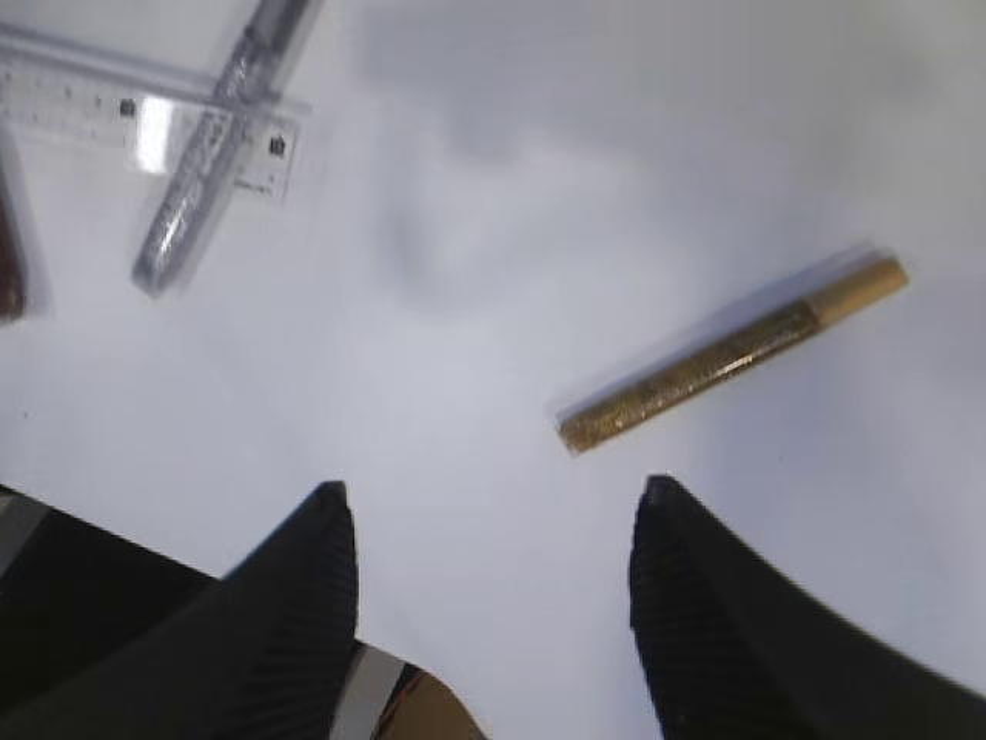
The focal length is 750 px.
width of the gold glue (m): 0.013
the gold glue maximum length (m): 0.128
